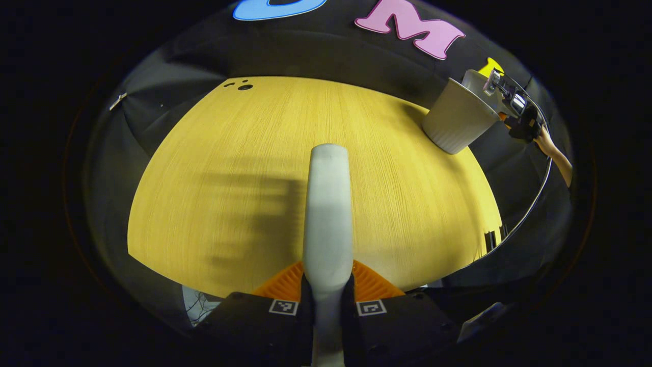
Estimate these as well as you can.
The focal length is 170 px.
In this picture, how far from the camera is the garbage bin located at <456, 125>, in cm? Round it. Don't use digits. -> Thirty-two centimetres.
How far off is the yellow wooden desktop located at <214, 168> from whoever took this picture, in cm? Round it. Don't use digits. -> Twenty-five centimetres.
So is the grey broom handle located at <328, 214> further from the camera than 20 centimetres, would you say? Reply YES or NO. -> NO.
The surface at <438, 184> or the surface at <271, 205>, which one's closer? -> The surface at <271, 205>.
